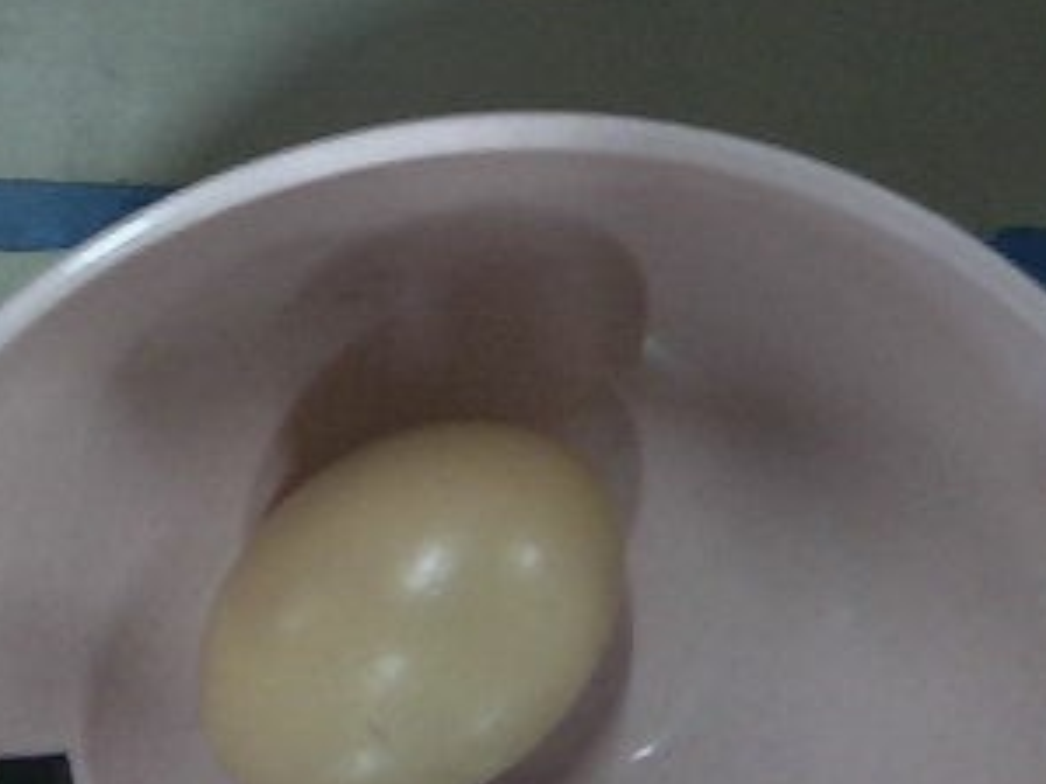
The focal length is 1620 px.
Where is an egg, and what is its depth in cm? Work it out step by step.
Location: (411, 621)
Opposite edges: (285, 498), (534, 748)
Apparent span = sqrt((534 - 285)**2 + (748 - 498)**2) = 353 px
True span ~ 4.2 cm
Distance from the camera = focal length * true span / apparent span = 1620 * 4.2 / 353 = 19.3 cm
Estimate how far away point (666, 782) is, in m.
0.22
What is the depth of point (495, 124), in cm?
14.5
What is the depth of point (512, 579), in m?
0.19
